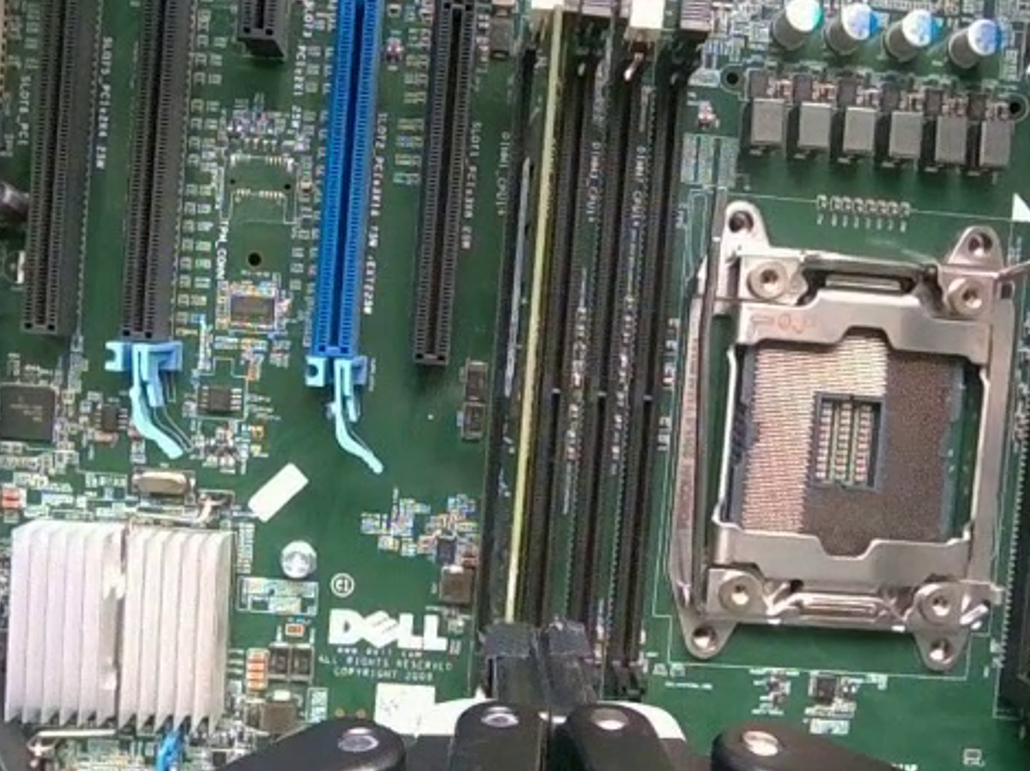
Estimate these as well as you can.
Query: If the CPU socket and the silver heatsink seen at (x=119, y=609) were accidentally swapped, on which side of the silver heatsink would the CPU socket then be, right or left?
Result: left
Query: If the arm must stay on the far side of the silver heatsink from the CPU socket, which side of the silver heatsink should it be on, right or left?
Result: left
